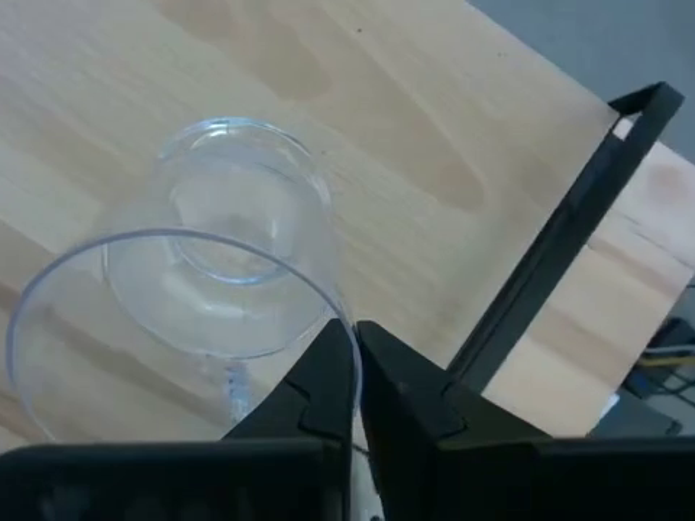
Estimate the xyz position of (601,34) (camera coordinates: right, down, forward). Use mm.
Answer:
(657, -588, 1257)

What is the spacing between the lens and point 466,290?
0.745 ft

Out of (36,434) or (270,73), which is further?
(36,434)

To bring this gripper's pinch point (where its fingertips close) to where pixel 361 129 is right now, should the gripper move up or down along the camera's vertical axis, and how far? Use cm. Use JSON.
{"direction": "up", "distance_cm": 7.8}

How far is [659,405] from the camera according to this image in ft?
4.502

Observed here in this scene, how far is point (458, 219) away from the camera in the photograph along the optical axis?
223 millimetres

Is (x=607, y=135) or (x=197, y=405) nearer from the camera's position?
(x=607, y=135)

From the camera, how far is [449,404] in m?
0.069

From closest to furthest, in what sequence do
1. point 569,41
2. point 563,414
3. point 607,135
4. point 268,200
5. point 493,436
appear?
point 493,436 < point 268,200 < point 607,135 < point 563,414 < point 569,41

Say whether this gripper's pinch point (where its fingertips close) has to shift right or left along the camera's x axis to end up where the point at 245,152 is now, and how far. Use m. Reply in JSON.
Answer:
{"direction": "left", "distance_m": 0.049}

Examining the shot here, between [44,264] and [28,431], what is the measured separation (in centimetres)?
13.4

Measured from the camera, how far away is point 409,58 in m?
0.213

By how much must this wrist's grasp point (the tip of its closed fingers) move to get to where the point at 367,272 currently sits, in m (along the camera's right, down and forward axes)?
(0.005, -0.013, 0.112)

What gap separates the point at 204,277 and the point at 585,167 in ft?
0.587

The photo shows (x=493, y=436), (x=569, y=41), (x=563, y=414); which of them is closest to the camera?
(x=493, y=436)

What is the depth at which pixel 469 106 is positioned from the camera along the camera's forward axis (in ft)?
0.715

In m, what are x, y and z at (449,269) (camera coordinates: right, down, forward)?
(0.047, 0.004, 0.225)

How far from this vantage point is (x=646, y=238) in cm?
39.4

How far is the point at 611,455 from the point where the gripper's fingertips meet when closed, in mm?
74

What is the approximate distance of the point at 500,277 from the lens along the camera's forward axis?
0.747 feet

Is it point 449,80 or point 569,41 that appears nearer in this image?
point 449,80

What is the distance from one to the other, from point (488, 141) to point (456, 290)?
0.070 meters

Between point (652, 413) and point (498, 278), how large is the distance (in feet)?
4.586

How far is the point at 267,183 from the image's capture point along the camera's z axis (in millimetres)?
205

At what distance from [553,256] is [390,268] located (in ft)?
0.227

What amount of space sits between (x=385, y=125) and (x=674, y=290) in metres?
0.324

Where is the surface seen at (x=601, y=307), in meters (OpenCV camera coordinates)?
(0.205, 0.038, 0.394)
